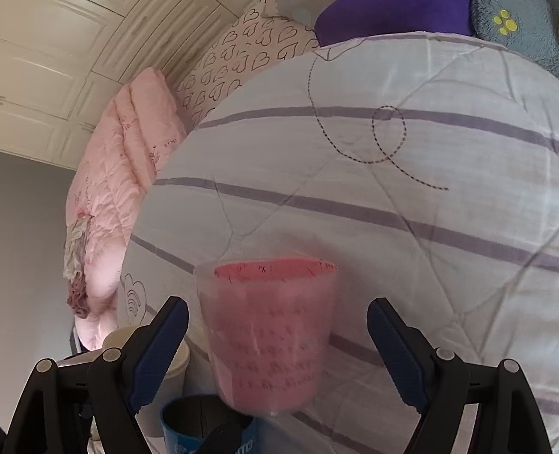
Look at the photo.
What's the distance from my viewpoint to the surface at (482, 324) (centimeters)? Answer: Its depth is about 8.9 centimeters.
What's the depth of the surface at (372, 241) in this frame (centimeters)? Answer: Its depth is about 12.9 centimeters.
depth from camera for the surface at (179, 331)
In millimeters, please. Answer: I'd say 101 millimeters.
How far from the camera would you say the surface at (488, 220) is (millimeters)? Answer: 95 millimeters, roughly.
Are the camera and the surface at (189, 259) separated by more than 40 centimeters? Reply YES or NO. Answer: NO
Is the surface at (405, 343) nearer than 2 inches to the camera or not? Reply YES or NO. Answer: NO
